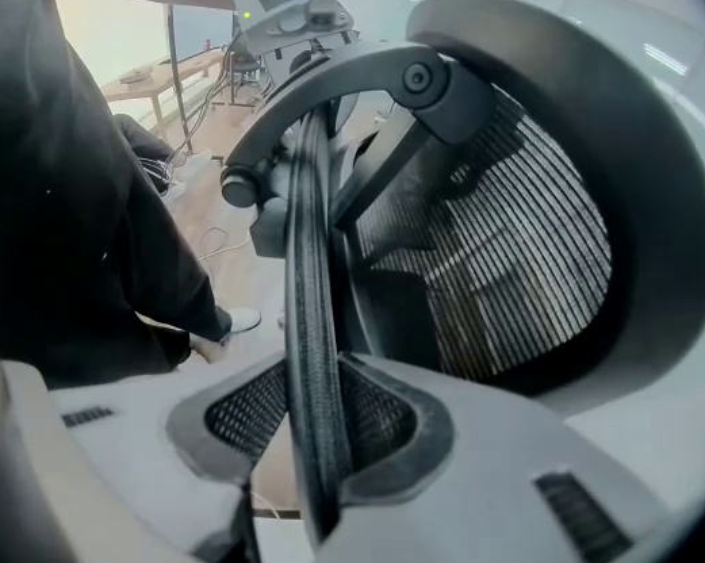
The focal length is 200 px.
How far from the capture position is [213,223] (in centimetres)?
115.5

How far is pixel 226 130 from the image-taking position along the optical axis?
1575 millimetres

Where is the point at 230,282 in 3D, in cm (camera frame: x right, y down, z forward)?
(-70.5, 1.8, 106.5)

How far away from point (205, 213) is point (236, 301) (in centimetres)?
72.1

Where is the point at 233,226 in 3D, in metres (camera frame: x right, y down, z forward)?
(-0.798, -0.357, 1.192)

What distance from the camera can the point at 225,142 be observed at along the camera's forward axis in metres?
1.491

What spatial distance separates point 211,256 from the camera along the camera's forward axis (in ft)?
3.552

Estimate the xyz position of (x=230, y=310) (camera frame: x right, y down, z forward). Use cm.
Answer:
(-63.3, 16.8, 96.2)

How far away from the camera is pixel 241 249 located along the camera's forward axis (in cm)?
115.4

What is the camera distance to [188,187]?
1198 mm

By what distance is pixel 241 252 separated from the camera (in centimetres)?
114.8

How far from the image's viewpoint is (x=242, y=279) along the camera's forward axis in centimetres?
109.3

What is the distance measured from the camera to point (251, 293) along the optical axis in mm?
1080
